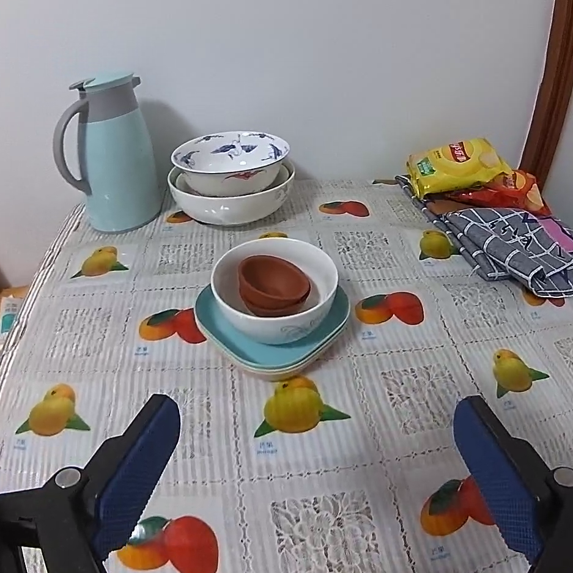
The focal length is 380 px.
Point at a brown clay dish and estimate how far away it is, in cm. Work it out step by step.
Pixel: (266, 279)
Endpoints: (239, 285), (310, 285)
Apparent span = 310 - 239 = 71 px
Actual span ≈ 7.1 cm
Distance = focal length × actual span / apparent span = 380 × 7.1 / 71 = 38.0 cm
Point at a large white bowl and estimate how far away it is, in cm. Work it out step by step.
Pixel: (307, 257)
Endpoints: (212, 290), (335, 290)
Apparent span = 335 - 212 = 123 px
Actual span ≈ 11.8 cm
Distance = focal length × actual span / apparent span = 380 × 11.8 / 123 = 36.5 cm
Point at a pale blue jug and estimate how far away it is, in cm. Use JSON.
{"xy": [117, 169], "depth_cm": 46.4}
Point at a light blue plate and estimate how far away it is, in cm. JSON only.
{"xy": [300, 351], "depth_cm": 35.4}
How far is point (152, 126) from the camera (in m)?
0.56
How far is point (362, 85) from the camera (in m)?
0.60
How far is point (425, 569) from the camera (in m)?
0.23
